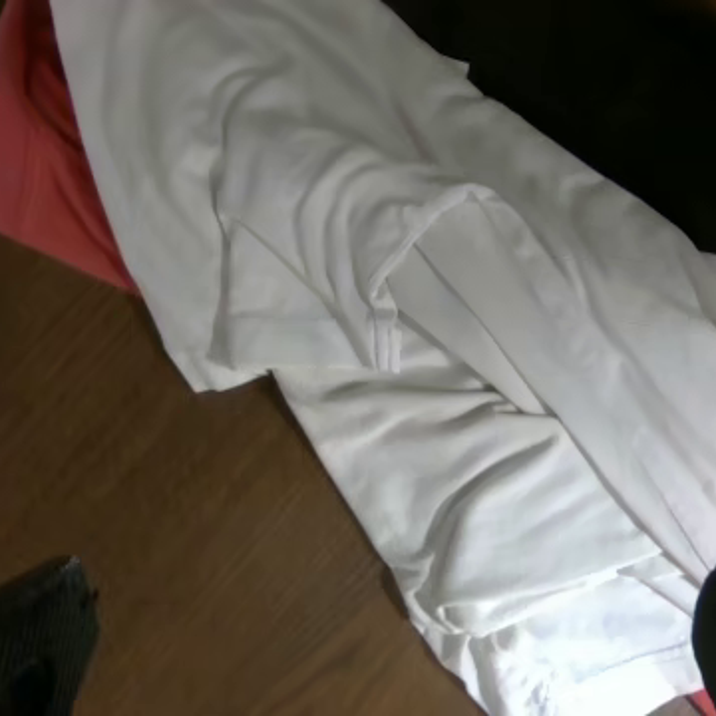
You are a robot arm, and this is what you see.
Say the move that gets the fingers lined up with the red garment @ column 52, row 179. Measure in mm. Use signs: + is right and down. (-154, -24)
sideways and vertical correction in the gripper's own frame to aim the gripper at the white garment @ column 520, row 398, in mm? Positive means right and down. (53, 61)
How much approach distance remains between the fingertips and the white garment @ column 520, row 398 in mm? 173
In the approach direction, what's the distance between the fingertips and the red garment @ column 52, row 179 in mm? 220
